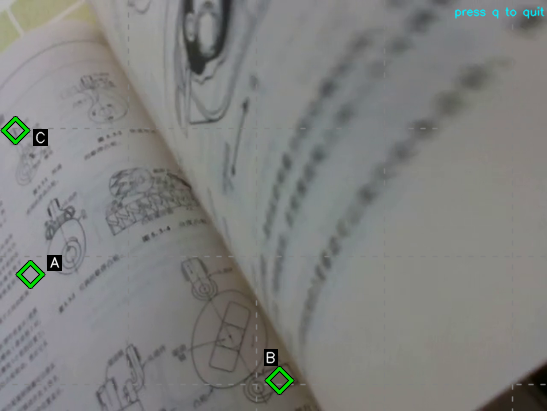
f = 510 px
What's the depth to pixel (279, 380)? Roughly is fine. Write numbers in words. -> seven inches
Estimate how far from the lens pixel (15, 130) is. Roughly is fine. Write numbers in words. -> ten inches
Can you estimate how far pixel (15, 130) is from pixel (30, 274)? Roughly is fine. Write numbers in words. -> three inches
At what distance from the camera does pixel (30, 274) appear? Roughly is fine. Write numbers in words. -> nine inches
